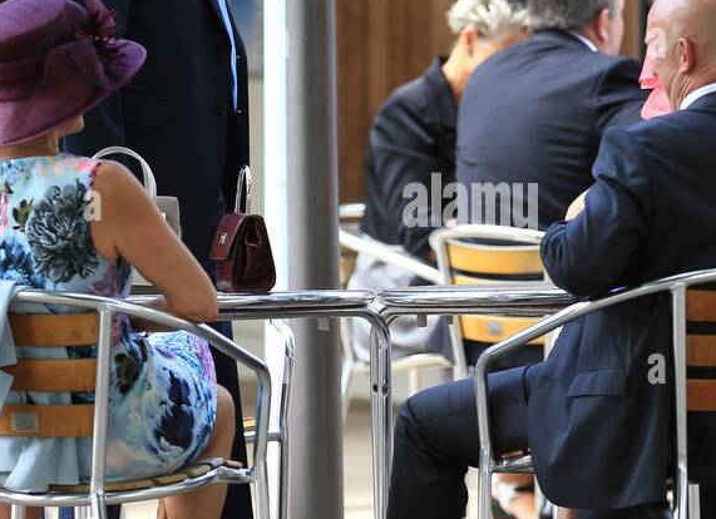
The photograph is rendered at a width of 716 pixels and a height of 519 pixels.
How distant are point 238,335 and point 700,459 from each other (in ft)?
35.2

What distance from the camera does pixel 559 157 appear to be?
1295cm

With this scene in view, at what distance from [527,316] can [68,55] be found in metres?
1.60

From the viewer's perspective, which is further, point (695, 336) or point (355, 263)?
point (355, 263)

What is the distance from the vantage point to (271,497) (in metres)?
12.0

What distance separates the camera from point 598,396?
9.14 meters

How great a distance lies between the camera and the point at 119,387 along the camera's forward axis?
893cm

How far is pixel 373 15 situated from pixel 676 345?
10124 millimetres

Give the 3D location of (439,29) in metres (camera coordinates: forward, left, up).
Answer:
(18.98, -0.31, 0.87)

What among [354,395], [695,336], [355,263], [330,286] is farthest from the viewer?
[354,395]

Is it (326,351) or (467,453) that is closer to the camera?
(467,453)

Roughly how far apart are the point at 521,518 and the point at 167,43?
12.0 ft

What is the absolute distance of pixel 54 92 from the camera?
8.81 meters

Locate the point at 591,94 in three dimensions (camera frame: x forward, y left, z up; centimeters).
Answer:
(1291, -60, 42)

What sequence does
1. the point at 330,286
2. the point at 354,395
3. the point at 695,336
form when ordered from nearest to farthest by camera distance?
the point at 695,336
the point at 330,286
the point at 354,395

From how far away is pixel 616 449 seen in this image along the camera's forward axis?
9.13 meters

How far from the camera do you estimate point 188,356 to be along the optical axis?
9.33 meters

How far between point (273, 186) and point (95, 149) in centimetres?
164

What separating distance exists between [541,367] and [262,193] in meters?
8.03

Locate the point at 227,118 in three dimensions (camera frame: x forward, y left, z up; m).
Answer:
(10.42, 0.27, 0.29)

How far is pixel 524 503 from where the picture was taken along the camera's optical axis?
44.5 ft

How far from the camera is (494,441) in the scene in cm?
956

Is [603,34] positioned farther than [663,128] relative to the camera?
Yes
